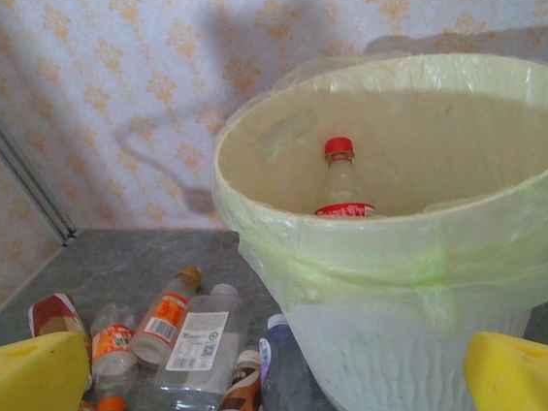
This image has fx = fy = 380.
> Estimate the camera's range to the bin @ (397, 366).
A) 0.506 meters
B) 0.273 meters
B
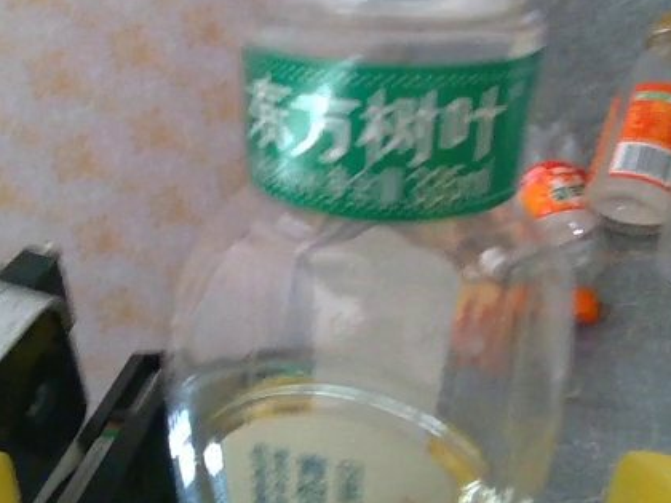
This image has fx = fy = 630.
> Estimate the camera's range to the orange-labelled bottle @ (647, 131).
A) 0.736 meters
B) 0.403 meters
B
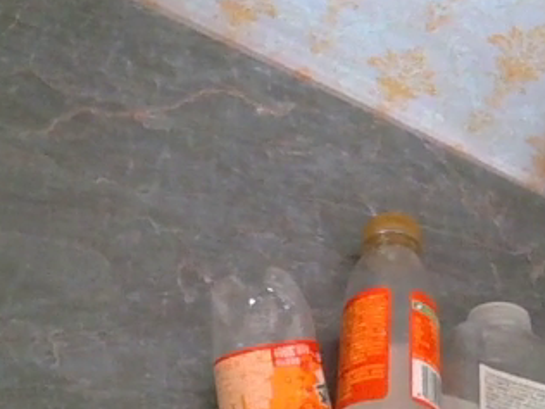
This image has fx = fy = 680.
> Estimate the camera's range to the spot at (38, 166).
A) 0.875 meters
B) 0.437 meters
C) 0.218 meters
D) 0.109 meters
B
